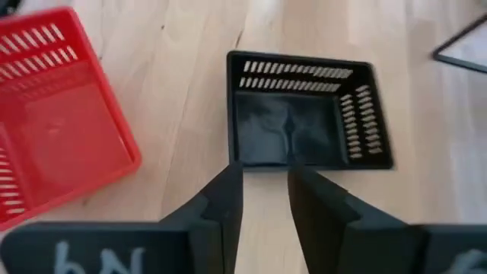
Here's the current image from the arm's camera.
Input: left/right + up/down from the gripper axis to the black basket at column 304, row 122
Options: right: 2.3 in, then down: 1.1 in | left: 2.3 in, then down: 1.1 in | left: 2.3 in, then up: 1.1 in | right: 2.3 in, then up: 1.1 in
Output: right: 2.3 in, then down: 1.1 in
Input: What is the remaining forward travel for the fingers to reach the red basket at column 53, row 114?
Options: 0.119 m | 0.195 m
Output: 0.119 m
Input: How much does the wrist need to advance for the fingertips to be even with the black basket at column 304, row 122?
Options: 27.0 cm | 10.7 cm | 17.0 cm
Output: 17.0 cm
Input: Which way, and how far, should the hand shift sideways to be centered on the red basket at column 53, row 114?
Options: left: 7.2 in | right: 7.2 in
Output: left: 7.2 in
